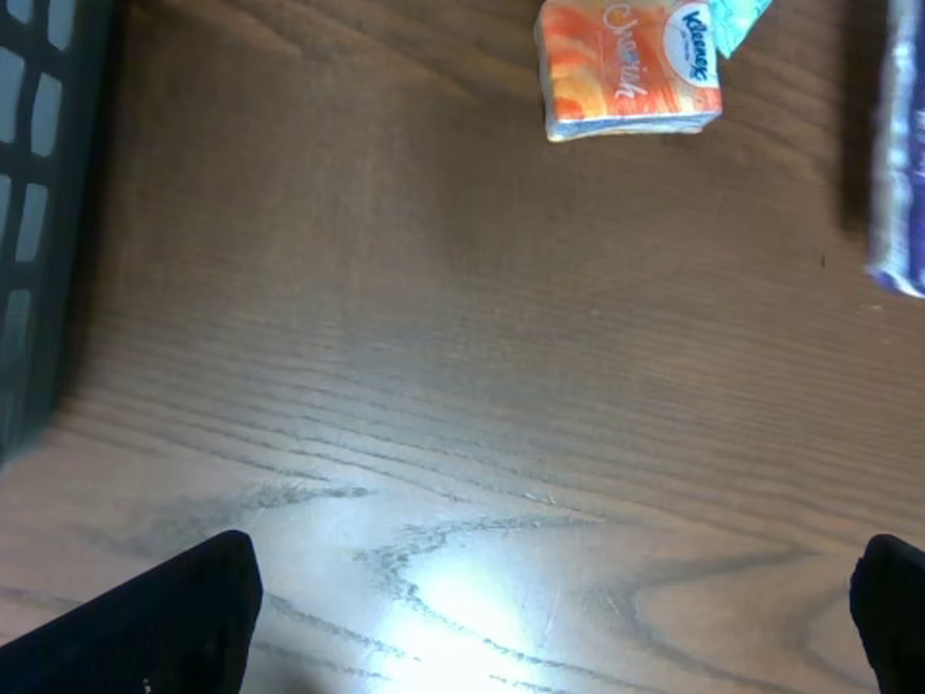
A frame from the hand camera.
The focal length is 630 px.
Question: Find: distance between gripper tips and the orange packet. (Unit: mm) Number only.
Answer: 219

